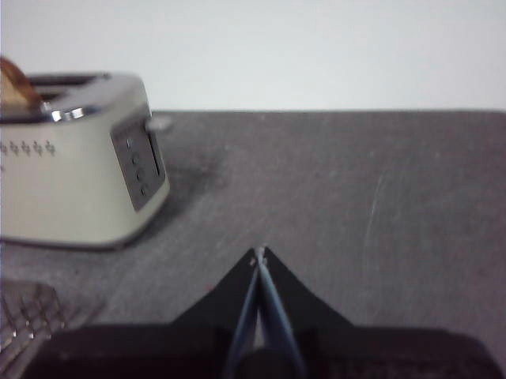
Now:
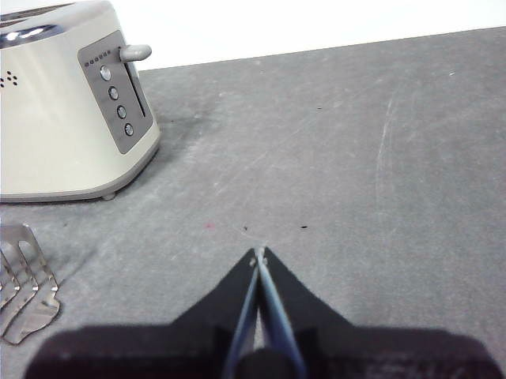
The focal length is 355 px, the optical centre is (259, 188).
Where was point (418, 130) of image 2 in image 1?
[403, 211]
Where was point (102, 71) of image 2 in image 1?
[128, 141]
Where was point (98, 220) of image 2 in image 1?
[108, 272]
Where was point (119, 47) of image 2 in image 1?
[145, 118]
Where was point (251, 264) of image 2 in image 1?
on the gripper
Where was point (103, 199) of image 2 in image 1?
[113, 250]
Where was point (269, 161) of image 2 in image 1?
[268, 226]
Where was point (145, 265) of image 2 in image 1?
hidden
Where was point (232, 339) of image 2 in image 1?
on the gripper
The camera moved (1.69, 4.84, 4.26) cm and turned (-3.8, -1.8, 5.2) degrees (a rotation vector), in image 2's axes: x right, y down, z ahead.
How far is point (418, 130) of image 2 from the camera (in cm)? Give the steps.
In image 1: (403, 211)
Lens distortion: small
Without the rotation = (403, 211) rotated by (3.8, 1.8, -5.2) degrees = (416, 174)
Disparity in y = 174 - 130 = 44 px
Pixels from centre = 174 - 188 = -14 px
Depth = (focal length · move down - pixels from centre · move ahead) / disparity = (355 · 4.84 - (-14) · 4.26) / 44 = (1718.2 - (-59.64)) / 44 = 1777.84 / 44 = 40.4 cm
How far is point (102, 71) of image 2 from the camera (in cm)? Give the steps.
In image 1: (128, 141)
Lens distortion: small
Without the rotation = (128, 141) rotated by (3.8, 1.8, -5.2) degrees = (135, 129)
Disparity in y = 129 - 71 = 58 px
Pixels from centre = 129 - 188 = -59 px
Depth = (focal length · move down - pixels from centre · move ahead) / disparity = (355 · 4.84 - (-59) · 4.26) / 58 = (1718.2 - (-251.34)) / 58 = 1969.54 / 58 = 34.0 cm
